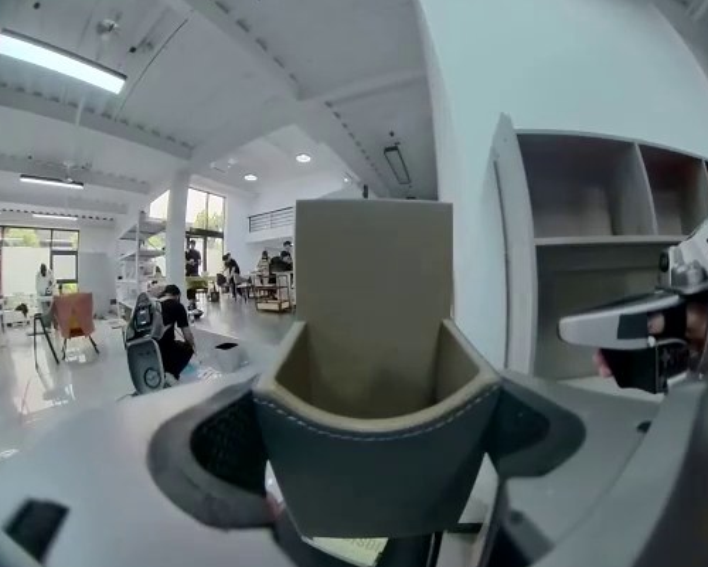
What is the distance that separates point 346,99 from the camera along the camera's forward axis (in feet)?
5.877

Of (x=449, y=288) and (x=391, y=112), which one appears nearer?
(x=449, y=288)

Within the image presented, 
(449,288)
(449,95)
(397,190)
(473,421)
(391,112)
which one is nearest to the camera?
(473,421)

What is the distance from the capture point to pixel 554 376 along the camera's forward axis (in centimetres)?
36.7

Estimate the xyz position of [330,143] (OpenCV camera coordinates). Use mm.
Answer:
(-318, -1694, 2302)

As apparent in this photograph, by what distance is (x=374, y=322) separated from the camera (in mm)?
111

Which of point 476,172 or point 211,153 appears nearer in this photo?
point 476,172

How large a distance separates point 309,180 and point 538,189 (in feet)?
18.364

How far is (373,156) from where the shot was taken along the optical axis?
116.10 inches

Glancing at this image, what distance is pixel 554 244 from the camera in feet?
0.869

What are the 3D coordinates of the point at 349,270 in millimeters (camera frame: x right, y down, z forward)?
(-3, -7, 109)

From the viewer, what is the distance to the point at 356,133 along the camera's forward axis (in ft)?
7.839

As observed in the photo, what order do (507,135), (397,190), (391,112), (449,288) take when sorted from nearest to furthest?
(449,288) < (507,135) < (391,112) < (397,190)

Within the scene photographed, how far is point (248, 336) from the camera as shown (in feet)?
7.521

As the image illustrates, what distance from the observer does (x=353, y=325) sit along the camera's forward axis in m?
0.112

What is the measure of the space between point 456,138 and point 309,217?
52.3 cm

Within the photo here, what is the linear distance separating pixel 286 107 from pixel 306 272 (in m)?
2.482

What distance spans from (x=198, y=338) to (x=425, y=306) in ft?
10.686

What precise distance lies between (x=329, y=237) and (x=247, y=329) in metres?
2.858

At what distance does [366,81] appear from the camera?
54.21 inches

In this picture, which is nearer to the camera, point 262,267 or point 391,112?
point 391,112

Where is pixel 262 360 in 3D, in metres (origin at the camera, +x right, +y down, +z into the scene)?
(-0.938, 0.790, 2.073)

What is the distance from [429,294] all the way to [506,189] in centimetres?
41.0
